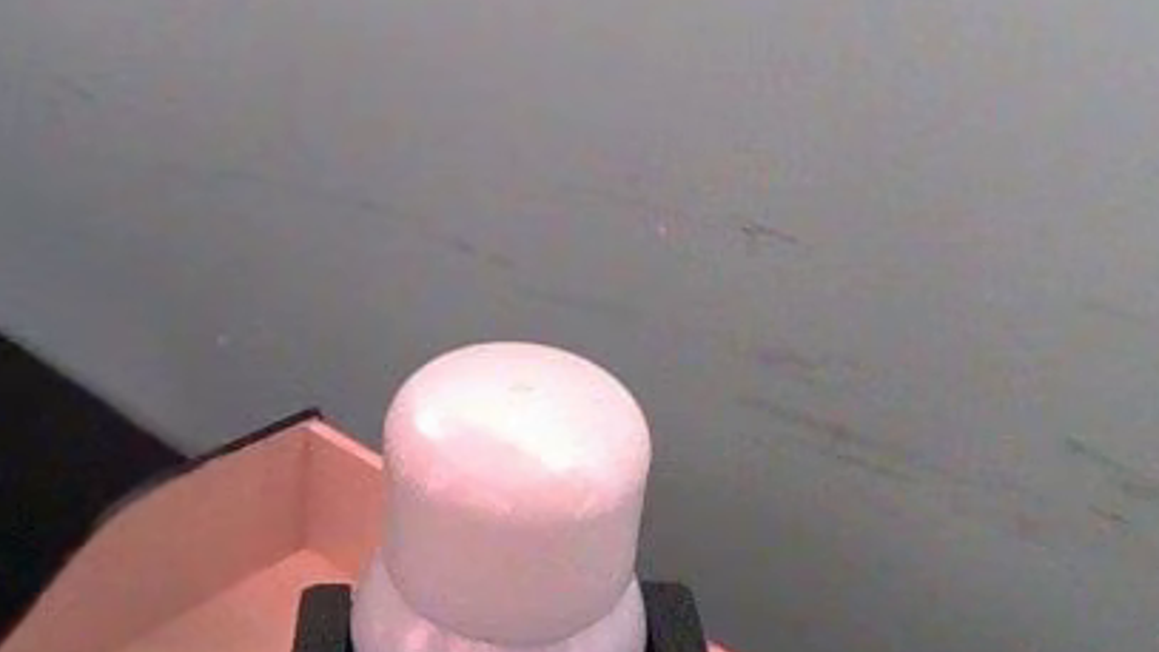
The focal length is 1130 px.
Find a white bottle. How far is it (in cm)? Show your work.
Pixel: (496, 627)
Endpoints: (354, 606), (641, 611)
Size in pixels = sqrt((641 - 354)**2 + (611 - 606)**2) = 287 px
True size ~ 3.8 cm
Depth = focal length * true size / size in pixels = 1130 * 3.8 / 287 = 15.0 cm
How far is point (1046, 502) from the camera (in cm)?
32.6
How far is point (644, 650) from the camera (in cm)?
14.9
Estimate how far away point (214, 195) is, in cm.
55.1
